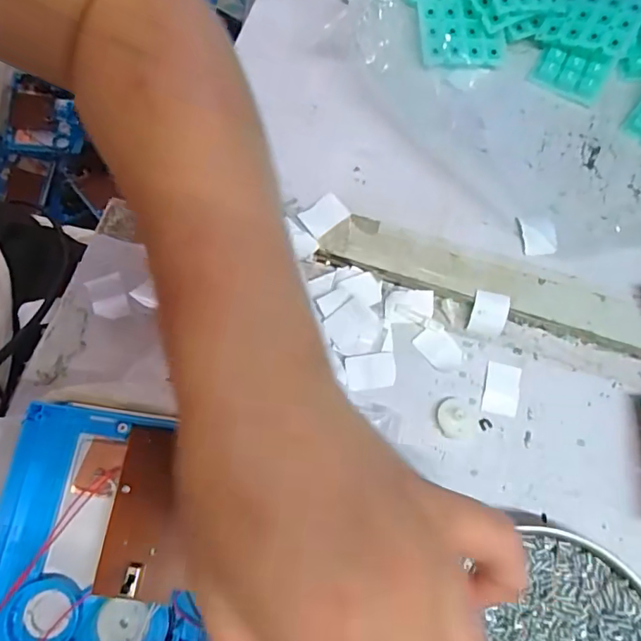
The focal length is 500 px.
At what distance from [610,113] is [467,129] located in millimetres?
107

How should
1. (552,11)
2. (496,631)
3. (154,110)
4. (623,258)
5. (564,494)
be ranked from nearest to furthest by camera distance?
1. (154,110)
2. (496,631)
3. (564,494)
4. (623,258)
5. (552,11)

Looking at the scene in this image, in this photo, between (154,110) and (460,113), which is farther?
(460,113)

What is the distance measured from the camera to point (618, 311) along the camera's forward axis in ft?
1.003

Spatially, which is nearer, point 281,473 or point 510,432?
point 281,473

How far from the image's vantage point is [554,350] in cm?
30.6

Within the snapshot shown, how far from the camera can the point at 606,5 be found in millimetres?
340

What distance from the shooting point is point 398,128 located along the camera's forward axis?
336 millimetres

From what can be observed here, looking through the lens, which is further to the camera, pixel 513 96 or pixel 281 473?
pixel 513 96

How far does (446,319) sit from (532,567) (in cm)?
14.0

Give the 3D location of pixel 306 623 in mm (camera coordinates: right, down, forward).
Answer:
(-4, 77, 127)

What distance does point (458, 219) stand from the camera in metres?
0.317

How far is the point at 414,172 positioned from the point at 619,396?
0.612 ft

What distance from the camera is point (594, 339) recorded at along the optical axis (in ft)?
0.995

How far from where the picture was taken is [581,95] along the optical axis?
347 mm

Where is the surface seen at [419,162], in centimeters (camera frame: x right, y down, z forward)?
(6.5, -10.4, 32.9)

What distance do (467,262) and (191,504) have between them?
0.227 m

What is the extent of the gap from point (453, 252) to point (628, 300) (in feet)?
0.364

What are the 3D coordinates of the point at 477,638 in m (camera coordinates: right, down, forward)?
(0.049, 0.098, 0.154)

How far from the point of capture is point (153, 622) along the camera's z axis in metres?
0.232

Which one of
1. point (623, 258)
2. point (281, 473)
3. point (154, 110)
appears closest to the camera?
point (281, 473)

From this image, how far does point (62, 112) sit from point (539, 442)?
3.266 feet

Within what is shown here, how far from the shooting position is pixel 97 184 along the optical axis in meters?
0.884
